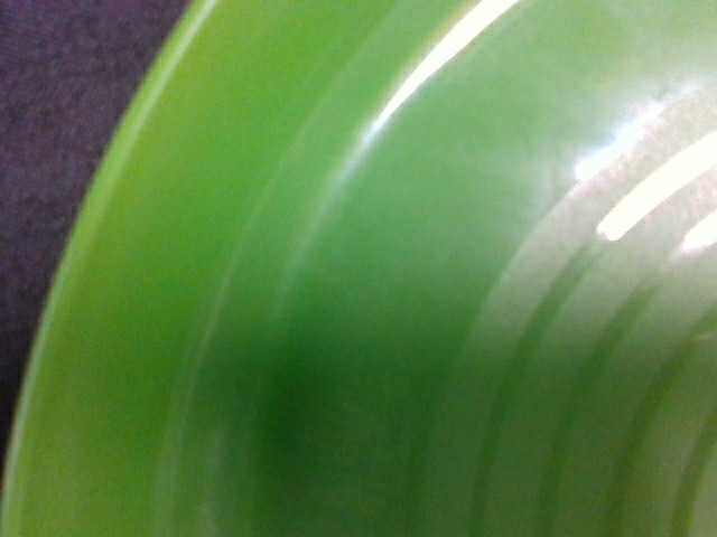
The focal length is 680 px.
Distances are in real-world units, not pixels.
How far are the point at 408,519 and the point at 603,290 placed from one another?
0.105 feet

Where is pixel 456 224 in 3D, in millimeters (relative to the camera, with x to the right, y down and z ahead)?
(10, -5, 72)

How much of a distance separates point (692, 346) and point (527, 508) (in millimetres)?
25

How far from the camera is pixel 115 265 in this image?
57 millimetres

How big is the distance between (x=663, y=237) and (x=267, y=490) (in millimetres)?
49

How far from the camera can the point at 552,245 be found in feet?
0.237

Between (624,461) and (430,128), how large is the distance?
0.135 ft

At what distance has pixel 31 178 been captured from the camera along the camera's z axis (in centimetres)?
7.5

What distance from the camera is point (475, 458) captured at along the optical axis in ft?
0.239

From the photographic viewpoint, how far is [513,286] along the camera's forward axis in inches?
2.85

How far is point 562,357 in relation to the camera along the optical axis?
0.073 m

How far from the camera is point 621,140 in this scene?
72mm

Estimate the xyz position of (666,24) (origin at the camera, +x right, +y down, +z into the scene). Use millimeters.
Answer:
(32, -26, 72)

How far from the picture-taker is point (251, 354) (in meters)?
0.070

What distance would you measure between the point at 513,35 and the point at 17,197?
0.056 metres

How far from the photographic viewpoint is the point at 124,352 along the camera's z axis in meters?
0.060

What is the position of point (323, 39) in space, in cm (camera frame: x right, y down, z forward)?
(-0.3, -2.1, 6.3)
